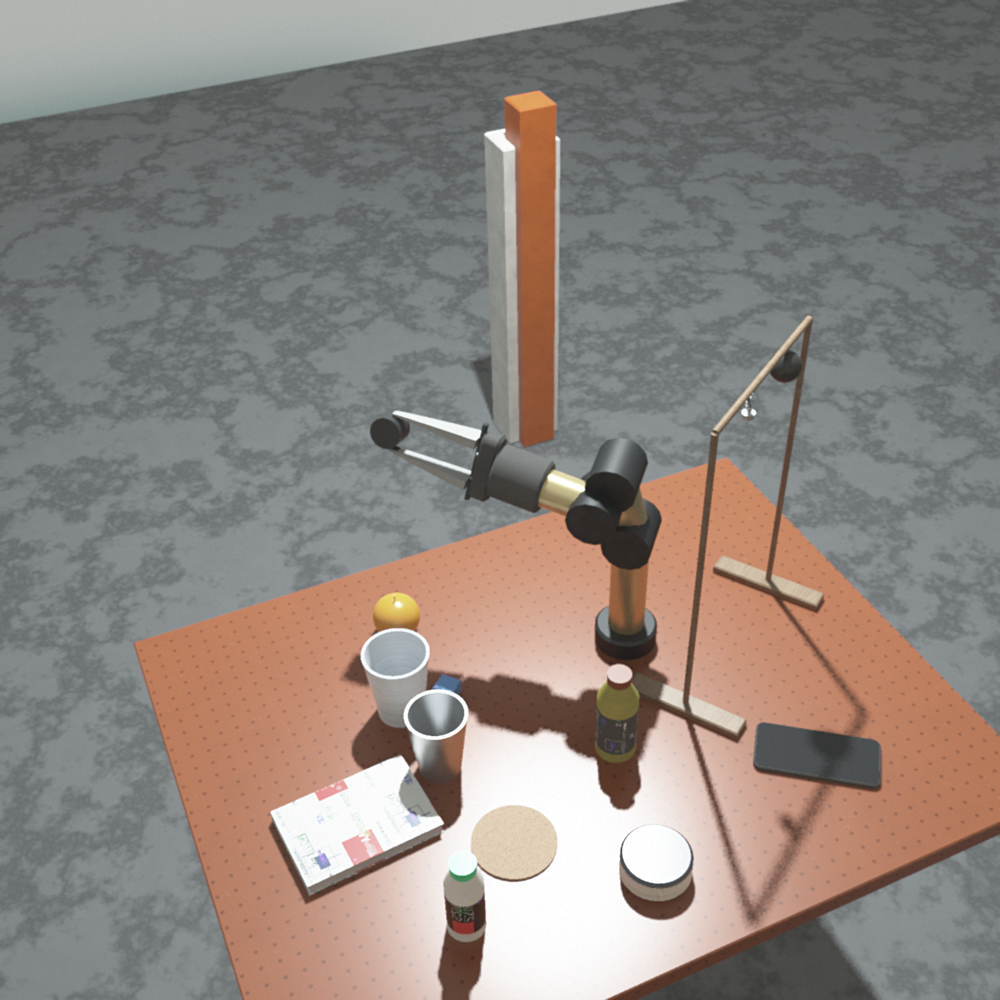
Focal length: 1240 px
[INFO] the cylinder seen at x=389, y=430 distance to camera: 1.60 m.
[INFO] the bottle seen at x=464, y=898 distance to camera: 1.33 m.
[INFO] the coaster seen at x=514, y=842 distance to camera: 1.47 m.
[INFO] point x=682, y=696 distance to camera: 1.63 m.
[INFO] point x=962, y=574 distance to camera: 2.92 m.
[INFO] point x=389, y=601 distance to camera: 1.71 m.
